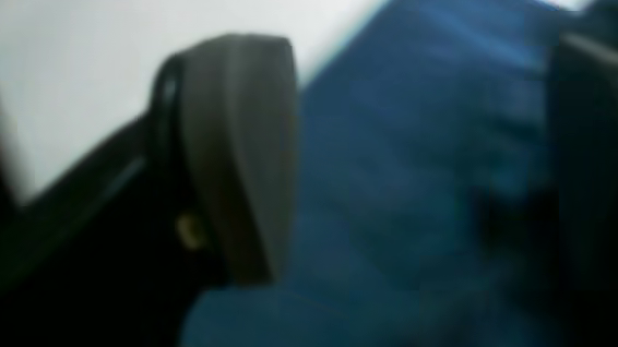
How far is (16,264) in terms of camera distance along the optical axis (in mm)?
69

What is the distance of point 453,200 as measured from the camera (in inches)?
8.39

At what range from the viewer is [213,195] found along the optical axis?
0.277ft

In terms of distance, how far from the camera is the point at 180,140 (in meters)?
0.082

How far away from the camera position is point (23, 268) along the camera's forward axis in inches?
2.67
